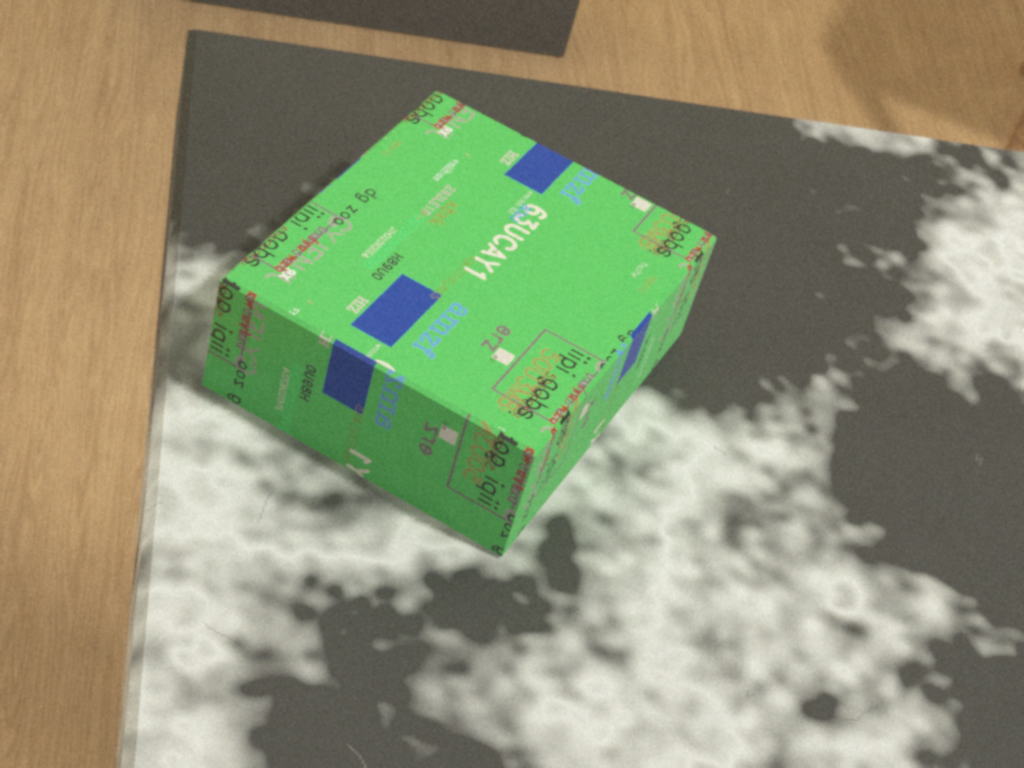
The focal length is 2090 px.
Depth to the box located at x=456, y=317, please.
Options: 0.167 meters | 0.258 meters | 0.397 meters
0.397 meters
What's the front-to-back distance from the spot at x=498, y=489 to the spot at x=106, y=44, relative to the camera?
Options: 2.519 meters | 6.125 meters | 1.616 meters | 3.928 meters
1.616 meters
From this vantage point, how far off is the spot at x=214, y=333?
Options: 0.400 meters | 0.186 meters
0.400 meters
From the box located at x=456, y=317, how far is the spot at x=479, y=468?
Options: 0.056 meters | 0.031 meters
0.031 meters
What's the 3D distance the spot at x=589, y=175 to the spot at x=498, y=489?
Options: 0.120 meters | 0.084 meters
0.084 meters
Distance of the spot at x=457, y=452 relative to the spot at x=214, y=333?
Options: 0.054 meters | 0.109 meters
0.054 meters
